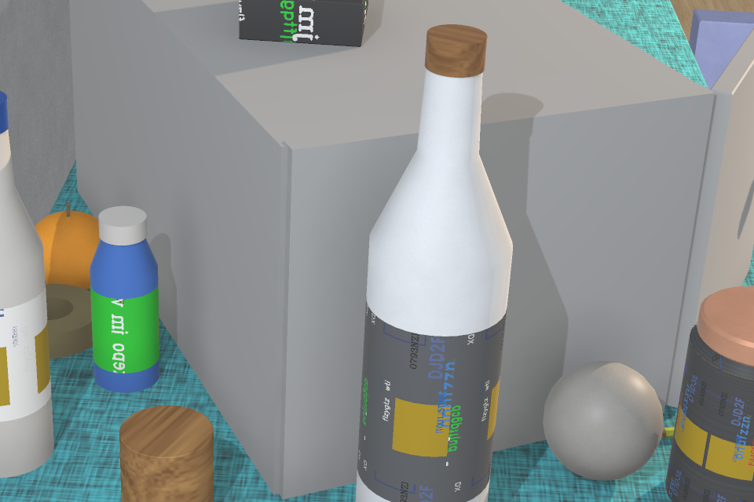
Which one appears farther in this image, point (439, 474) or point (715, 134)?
point (715, 134)

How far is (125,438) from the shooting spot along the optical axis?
87.7cm

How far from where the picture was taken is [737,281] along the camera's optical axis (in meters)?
1.167

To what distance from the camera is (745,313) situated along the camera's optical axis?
891 mm

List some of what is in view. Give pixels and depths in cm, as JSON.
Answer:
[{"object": "bottle", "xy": [124, 303], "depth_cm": 99.3}]

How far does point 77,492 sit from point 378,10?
0.367 meters

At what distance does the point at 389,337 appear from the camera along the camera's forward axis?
2.700ft

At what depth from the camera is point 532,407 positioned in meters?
0.982

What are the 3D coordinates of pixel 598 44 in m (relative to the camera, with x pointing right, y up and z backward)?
(0.141, 0.132, -0.998)

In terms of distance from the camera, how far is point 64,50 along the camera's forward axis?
7.828ft

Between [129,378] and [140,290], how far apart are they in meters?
0.064

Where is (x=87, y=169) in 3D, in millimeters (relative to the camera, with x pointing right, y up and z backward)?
(-230, 65, -1245)

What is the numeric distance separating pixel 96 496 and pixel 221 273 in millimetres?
153

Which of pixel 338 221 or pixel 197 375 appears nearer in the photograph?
pixel 338 221

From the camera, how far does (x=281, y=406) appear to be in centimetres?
90.5

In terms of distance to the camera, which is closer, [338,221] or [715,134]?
[338,221]

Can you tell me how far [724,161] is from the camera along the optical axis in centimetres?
96.3

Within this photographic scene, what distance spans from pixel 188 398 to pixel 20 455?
0.129 m
